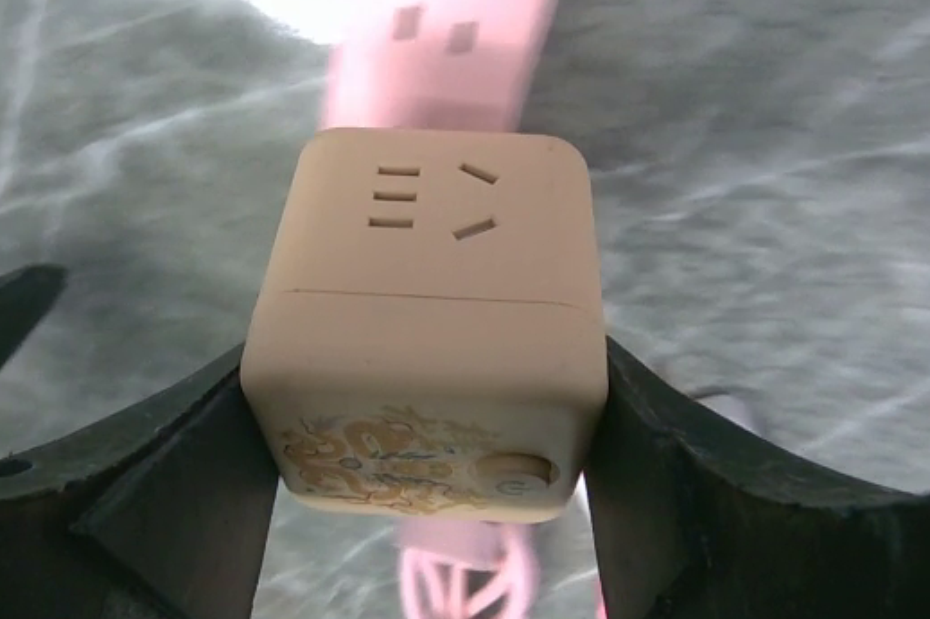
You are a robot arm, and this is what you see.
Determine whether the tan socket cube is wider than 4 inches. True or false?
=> false
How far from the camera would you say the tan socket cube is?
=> The camera is separated from the tan socket cube by 4.1 inches.
